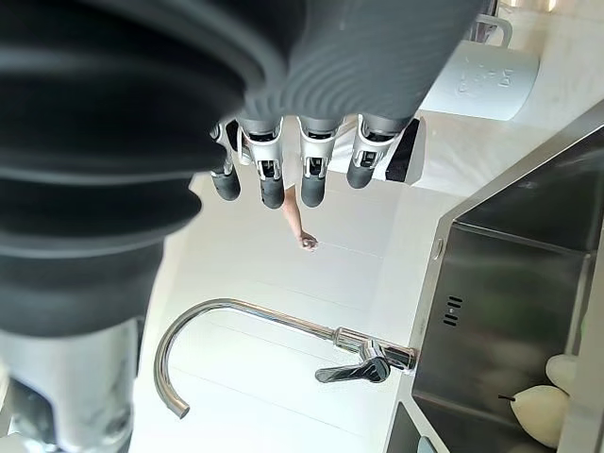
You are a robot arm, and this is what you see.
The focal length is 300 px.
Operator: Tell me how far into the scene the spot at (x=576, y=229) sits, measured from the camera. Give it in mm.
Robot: 362 millimetres
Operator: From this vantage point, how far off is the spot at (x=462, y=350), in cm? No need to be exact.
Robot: 45 centimetres
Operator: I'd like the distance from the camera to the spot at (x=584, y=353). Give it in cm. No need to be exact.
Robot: 18 centimetres
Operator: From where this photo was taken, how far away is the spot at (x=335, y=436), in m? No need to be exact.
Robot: 1.11 metres
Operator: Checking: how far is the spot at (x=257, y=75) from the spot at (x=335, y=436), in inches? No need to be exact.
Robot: 52 inches
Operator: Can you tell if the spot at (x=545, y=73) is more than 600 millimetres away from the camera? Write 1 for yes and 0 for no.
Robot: 0
